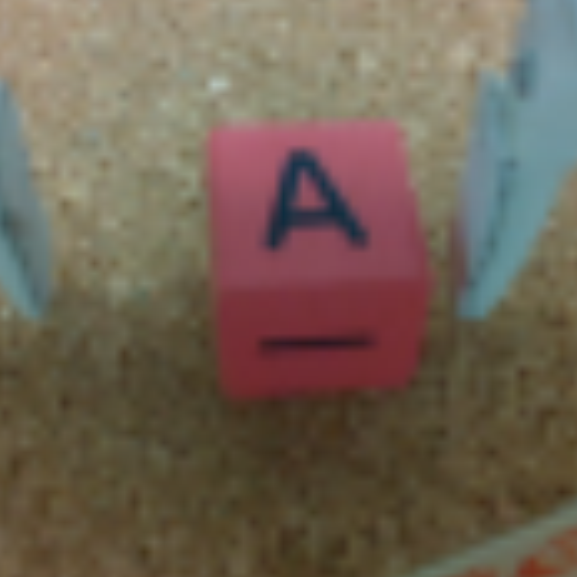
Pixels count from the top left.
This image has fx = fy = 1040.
Operator: Please tell me the depth of point [164, 522] as seen from the camera. (Unit: centimetres) Roughly is fine. Format: JSON
Robot: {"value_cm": 17}
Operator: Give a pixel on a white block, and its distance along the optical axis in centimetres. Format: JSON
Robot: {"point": null, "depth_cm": null}
Operator: Which is at a greater distance from the camera, the pink block at [313, 263] or point [184, 54]? Format: JSON
Robot: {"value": "point [184, 54]"}
